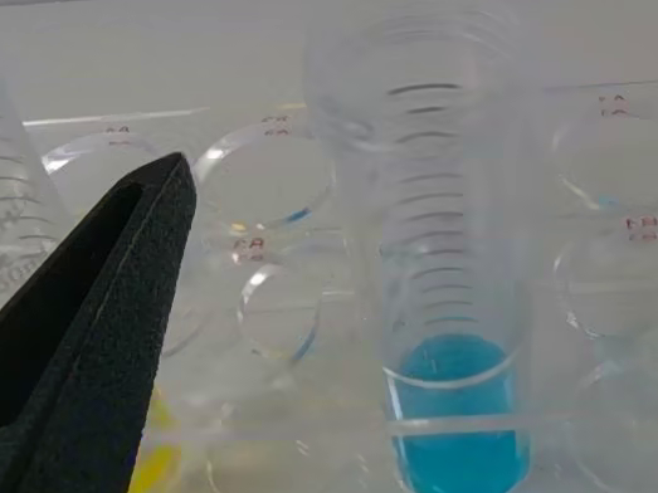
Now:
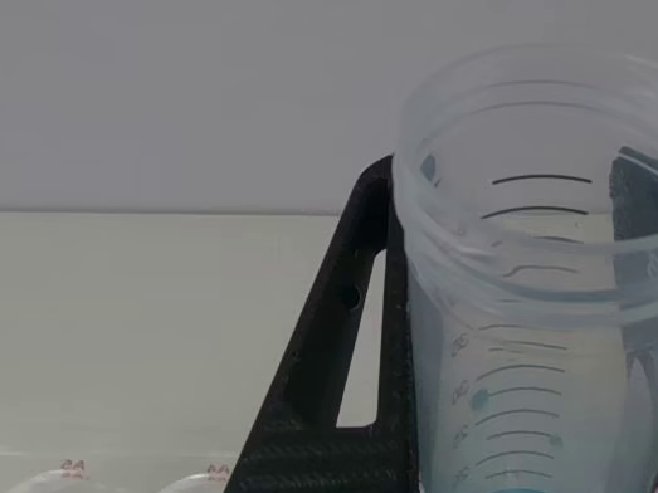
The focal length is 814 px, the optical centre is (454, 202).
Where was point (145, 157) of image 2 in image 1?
out of view
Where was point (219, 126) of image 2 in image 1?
out of view
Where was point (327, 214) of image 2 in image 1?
out of view
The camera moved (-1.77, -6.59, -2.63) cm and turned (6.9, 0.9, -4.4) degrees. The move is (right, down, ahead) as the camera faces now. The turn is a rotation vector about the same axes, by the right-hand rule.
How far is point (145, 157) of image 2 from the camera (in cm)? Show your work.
In image 1: out of view, so can't triangulate
Estimated depth ≈ 37.5 cm
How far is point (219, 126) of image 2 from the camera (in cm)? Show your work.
In image 1: out of view, so can't triangulate
Estimated depth ≈ 36.3 cm
